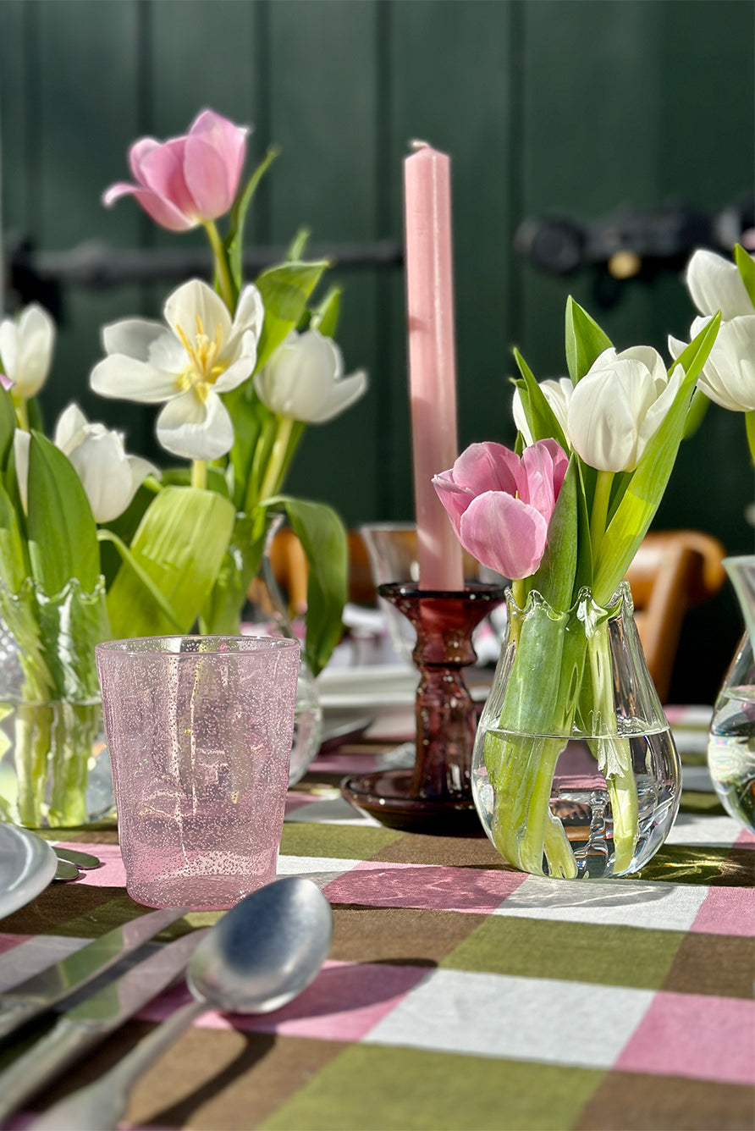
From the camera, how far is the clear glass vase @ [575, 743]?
67.9 centimetres.
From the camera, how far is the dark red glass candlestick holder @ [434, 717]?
80.0 centimetres.
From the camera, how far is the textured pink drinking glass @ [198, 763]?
65.0 centimetres.
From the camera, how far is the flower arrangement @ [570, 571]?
67.9 centimetres.
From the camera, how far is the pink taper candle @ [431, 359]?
80.7 centimetres.
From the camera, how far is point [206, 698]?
64.7 centimetres.
